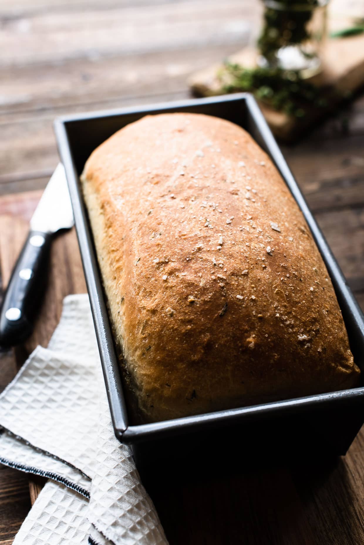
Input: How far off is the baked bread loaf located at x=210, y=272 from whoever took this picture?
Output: Somewhere near 38.4 cm.
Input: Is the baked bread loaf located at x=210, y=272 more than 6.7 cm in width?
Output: Yes.
